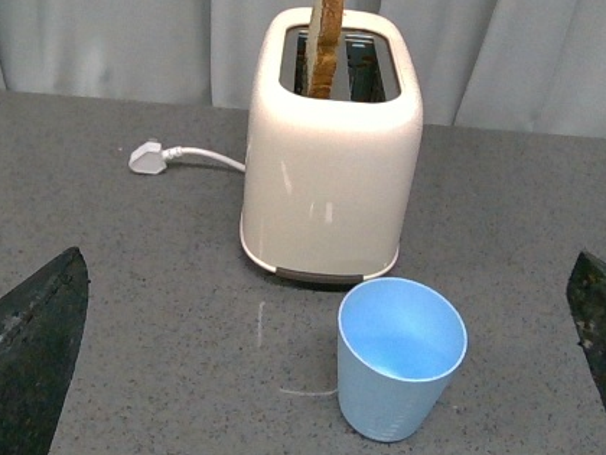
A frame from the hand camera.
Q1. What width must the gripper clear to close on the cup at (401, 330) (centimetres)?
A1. Somewhere near 7.2 centimetres.

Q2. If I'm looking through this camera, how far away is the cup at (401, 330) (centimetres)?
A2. Close to 38.9 centimetres.

